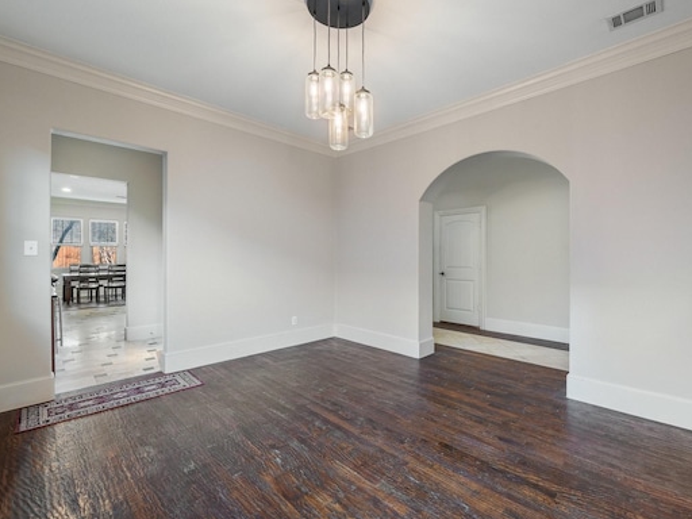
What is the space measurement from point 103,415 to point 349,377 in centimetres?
208

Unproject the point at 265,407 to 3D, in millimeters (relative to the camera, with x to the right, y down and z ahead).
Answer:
(-658, 1244, 2940)

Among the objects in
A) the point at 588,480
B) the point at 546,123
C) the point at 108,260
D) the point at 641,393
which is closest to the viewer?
the point at 588,480

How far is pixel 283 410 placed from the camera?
2881 millimetres

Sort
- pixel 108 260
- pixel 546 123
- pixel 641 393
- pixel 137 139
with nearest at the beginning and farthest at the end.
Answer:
pixel 641 393 < pixel 546 123 < pixel 137 139 < pixel 108 260

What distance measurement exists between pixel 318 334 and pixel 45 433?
3030 millimetres

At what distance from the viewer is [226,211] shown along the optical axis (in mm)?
4203

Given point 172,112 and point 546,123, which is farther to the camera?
point 172,112

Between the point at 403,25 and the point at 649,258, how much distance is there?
2.60 metres

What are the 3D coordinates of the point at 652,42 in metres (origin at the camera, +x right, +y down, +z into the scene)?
(2.36, -1.67, 2.42)

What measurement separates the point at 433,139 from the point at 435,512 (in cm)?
361

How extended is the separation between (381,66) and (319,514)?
10.7 feet

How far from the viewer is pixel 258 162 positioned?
14.7 ft

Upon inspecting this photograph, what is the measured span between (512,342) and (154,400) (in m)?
4.49

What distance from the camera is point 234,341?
4.28 meters

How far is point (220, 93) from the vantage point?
365cm

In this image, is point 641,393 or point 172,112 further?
point 172,112

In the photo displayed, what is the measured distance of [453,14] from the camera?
2289 millimetres

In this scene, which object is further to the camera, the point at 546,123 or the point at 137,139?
the point at 137,139

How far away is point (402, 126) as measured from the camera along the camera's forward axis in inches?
168

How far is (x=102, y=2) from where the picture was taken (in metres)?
2.39

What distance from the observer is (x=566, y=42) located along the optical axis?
2539 mm

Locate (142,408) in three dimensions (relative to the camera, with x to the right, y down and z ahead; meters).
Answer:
(-1.66, 1.23, 2.97)
